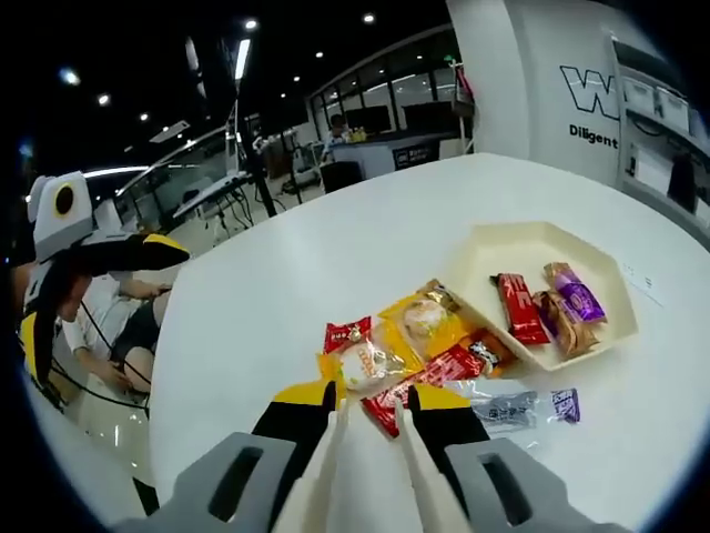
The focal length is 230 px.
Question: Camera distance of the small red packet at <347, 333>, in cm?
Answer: 19.5

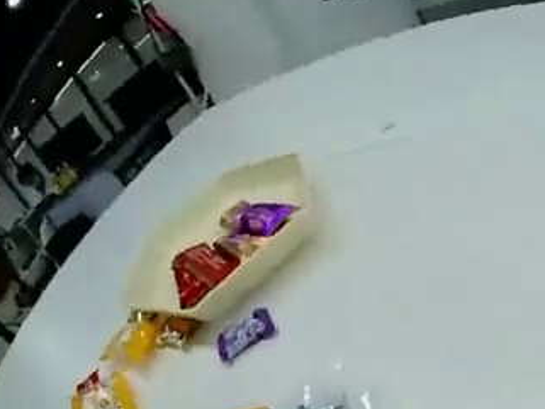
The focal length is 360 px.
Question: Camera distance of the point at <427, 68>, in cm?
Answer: 49.5

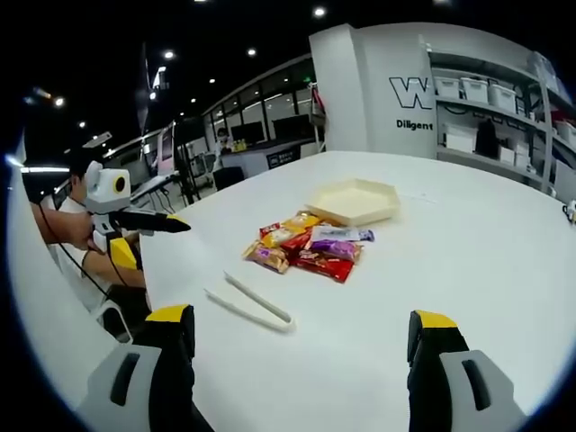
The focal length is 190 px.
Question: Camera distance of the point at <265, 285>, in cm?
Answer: 25.8

